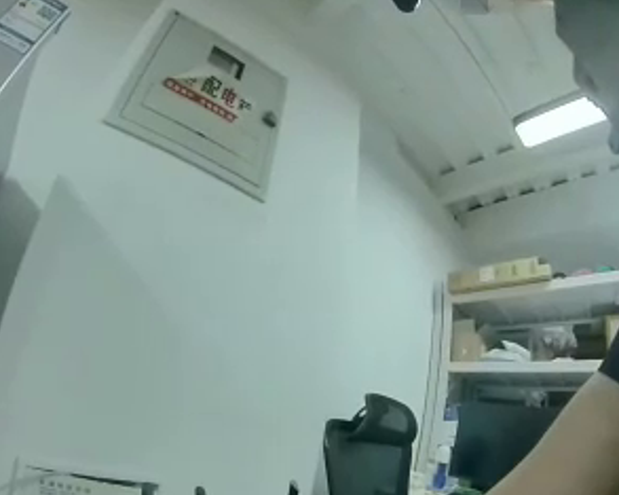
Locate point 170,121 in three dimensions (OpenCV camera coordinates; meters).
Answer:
(-0.339, -0.345, 0.794)

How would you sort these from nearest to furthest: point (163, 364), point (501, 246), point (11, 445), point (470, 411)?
1. point (11, 445)
2. point (163, 364)
3. point (470, 411)
4. point (501, 246)

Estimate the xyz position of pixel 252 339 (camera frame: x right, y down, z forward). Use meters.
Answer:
(-0.139, 0.228, 0.770)

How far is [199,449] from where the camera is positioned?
58.5 centimetres

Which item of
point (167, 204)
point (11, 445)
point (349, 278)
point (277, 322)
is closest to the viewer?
point (11, 445)

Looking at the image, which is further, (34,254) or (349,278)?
(349,278)

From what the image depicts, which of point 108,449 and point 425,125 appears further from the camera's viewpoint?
point 425,125

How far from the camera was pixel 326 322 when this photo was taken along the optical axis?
974mm

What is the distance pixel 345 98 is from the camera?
4.790 ft

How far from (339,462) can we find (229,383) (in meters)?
0.463

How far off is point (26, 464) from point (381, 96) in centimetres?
237.5

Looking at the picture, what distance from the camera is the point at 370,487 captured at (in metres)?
0.890

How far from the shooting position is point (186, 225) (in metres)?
0.738

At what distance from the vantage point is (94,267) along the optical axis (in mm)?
555

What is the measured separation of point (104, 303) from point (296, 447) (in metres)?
0.641

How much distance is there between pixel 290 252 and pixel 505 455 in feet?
4.135

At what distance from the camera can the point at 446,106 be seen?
6.772 ft

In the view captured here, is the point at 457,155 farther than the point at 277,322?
Yes

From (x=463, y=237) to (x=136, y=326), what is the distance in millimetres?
2739

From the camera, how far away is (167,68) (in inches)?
33.36

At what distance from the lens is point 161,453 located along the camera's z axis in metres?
0.523

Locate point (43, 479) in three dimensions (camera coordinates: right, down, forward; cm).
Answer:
(-47.7, 40.2, 33.9)

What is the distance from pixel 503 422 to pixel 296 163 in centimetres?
135.3
